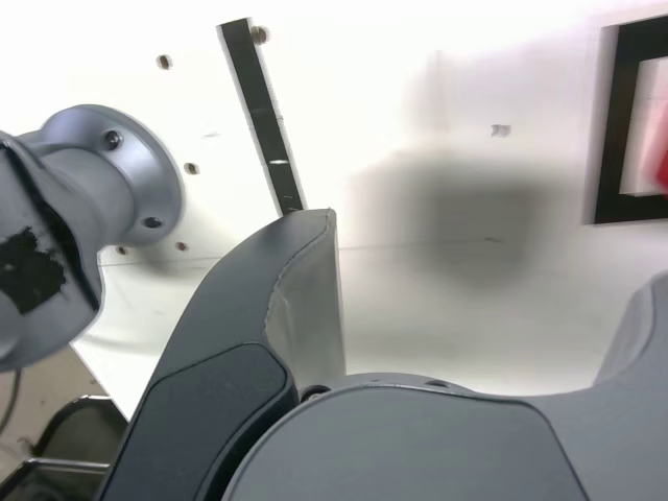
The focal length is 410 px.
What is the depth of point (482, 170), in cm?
23.7
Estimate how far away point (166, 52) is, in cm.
23.7
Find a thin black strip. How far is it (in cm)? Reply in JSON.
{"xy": [235, 33], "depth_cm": 22.3}
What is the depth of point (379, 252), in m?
0.282
